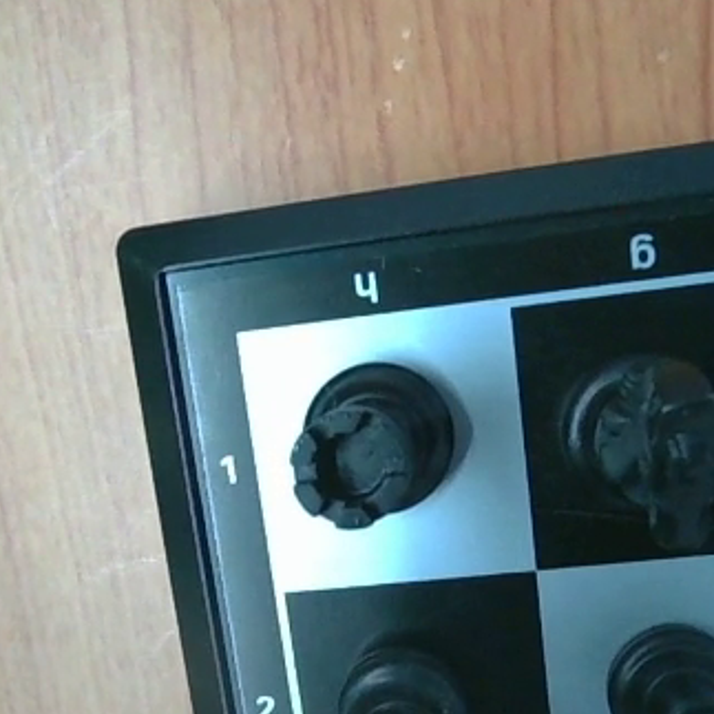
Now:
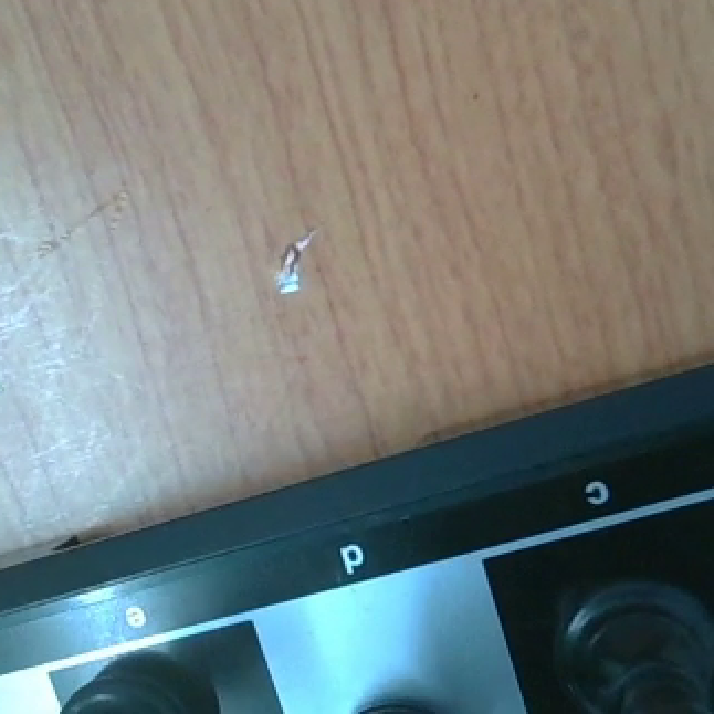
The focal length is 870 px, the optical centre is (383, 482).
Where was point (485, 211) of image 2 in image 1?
out of view
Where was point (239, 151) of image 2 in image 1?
out of view
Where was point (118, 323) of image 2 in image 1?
out of view
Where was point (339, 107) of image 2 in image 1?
out of view
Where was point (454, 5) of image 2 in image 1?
out of view
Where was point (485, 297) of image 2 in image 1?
out of view
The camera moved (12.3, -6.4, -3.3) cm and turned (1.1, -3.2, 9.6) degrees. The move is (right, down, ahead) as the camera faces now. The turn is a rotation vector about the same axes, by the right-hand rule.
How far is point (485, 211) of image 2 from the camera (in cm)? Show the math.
Same point in image 1: out of view, so can't triangulate
Depth by eye ≈ 11.8 cm
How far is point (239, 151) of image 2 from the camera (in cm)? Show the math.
Same point in image 1: out of view, so can't triangulate
Depth by eye ≈ 12.2 cm
